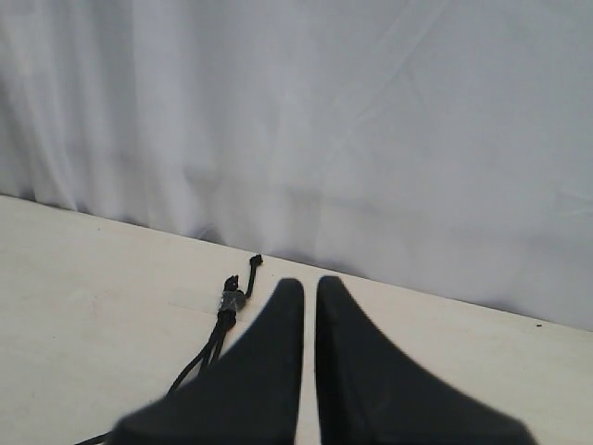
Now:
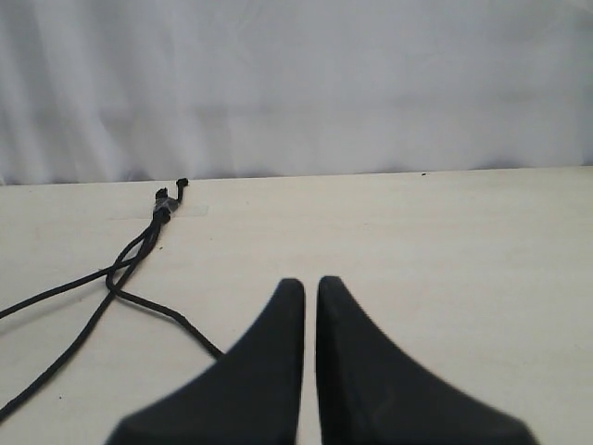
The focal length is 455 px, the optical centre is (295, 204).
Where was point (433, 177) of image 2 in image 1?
[550, 332]
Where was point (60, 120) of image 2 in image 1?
[141, 165]
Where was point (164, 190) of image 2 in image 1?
[235, 278]
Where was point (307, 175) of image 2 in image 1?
[396, 284]
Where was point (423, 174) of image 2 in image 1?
[539, 325]
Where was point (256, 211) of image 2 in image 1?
hidden
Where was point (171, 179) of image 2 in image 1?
[245, 250]
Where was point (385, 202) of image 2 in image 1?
[488, 368]
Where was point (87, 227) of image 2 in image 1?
[146, 312]
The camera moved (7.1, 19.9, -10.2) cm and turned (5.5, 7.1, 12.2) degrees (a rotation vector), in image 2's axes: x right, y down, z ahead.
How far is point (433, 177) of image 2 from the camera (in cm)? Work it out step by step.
Same point in image 1: (550, 332)
Lens distortion: small
Corrected for the turn = (550, 332) rotated by (-5.5, -7.1, -12.2) degrees = (510, 321)
Shift in y = 321 - 177 = 144 px
Pixels from centre = 321 - 204 = 117 px
Depth = (focal length * move down - pixels from centre * move ahead) / shift = (455 * 19.9 - 117 * (-10.2)) / 144 = (9054.5 - (-1193.4)) / 144 = 10247.9 / 144 = 71.2 cm
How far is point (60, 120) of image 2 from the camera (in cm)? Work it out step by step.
Same point in image 1: (141, 165)
Lens distortion: small
Corrected for the turn = (141, 165) rotated by (-5.5, -7.1, -12.2) degrees = (75, 249)
Shift in y = 249 - 120 = 129 px
Pixels from centre = 249 - 204 = 45 px
Depth = (focal length * move down - pixels from centre * move ahead) / shift = (455 * 19.9 - 45 * (-10.2)) / 129 = (9054.5 - (-459)) / 129 = 9513.5 / 129 = 73.7 cm
